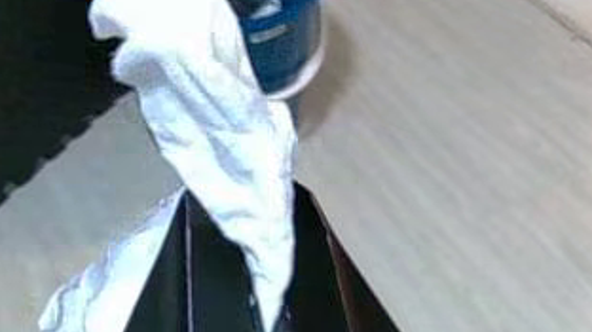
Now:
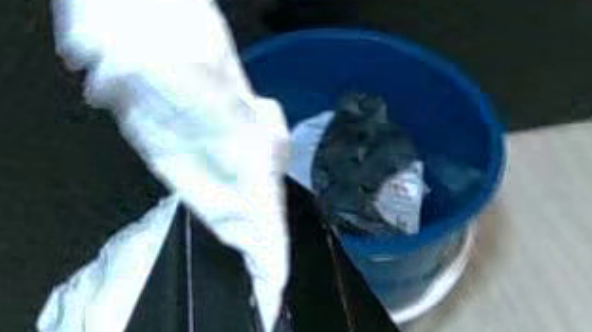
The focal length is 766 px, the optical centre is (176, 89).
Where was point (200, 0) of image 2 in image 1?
moved
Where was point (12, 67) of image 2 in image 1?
out of view
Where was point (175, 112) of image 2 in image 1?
moved
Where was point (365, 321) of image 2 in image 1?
on the gripper
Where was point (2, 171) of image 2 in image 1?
out of view
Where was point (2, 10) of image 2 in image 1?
out of view
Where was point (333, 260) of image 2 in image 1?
on the gripper
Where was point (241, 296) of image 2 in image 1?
on the gripper
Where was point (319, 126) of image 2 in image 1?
out of view
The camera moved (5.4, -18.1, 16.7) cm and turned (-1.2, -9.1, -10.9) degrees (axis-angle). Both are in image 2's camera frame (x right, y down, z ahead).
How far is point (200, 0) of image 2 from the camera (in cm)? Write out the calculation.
Same point in image 1: it moved, so can't triangulate
Depth by eye ≈ 7.8 cm
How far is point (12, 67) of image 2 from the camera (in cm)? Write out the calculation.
Same point in image 1: out of view, so can't triangulate
Depth by eye ≈ 61.4 cm
